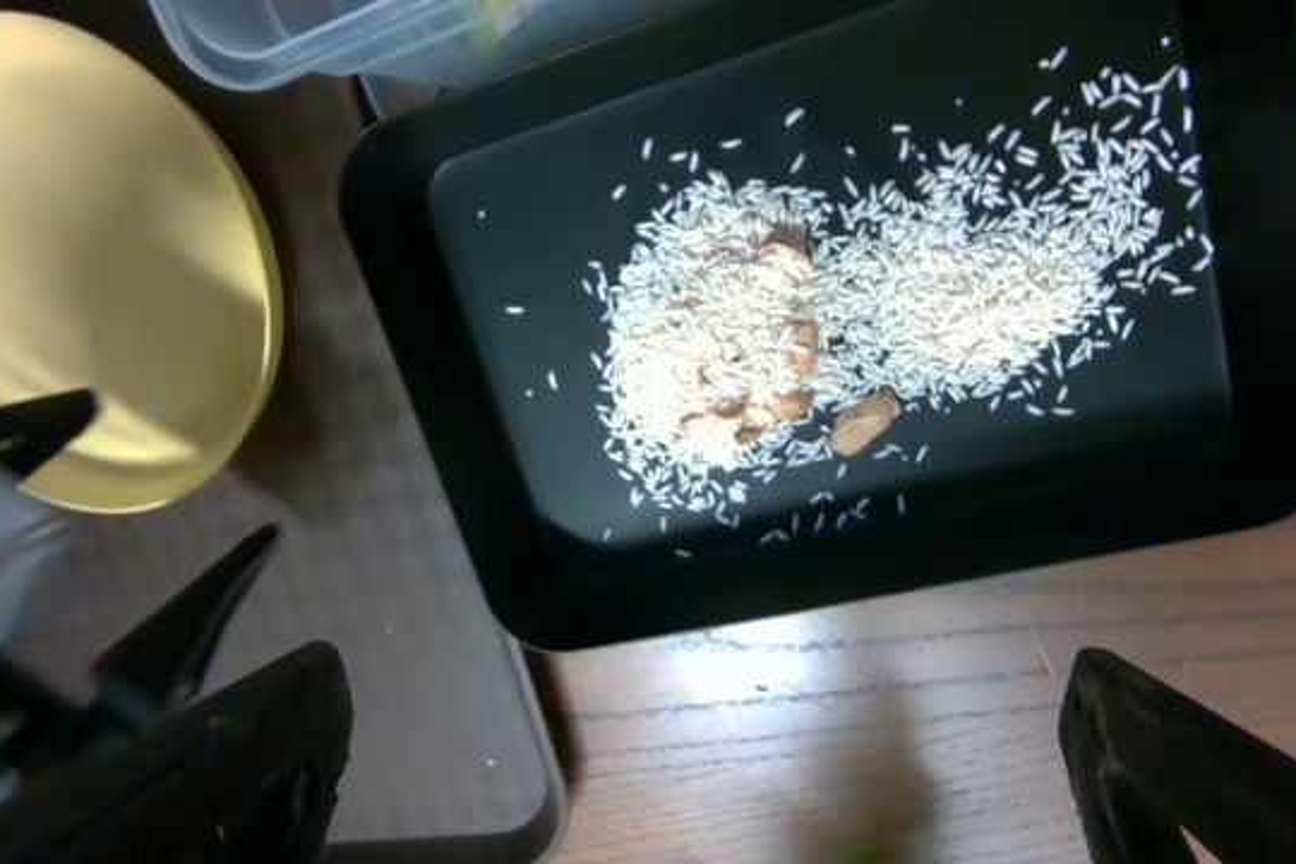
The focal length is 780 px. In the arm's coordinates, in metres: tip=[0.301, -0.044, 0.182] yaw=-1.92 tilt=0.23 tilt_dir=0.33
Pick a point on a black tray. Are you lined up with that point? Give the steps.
Black tray: at (1201, 452)
Going straight down, the gripper lands at: (778, 399)
Error right in the picture ≈ 0.142 m
Error up in the picture ≈ -0.013 m
Picture right, in the arm's axes = (cos(yaw), sin(yaw)) = (cos(-1.92), sin(-1.92)) = (-0.342, -0.940)
Picture up, in the arm's axes = (-sin(yaw), cos(yaw)) = (0.940, -0.342)
Move = error right · picture right + error up · picture up = 0.142 · (-0.342, -0.940) + (-0.013) · (0.940, -0.342) = (-0.061, -0.129) m
New position = tip + move = (0.301, -0.044) + (-0.061, -0.129) = (0.240, -0.173) m
Distance to move = √((-0.061)² + (-0.129)²) = 0.143 m
Lined up (within 0.02 m)? 0.143 ≥ 0.02, so no
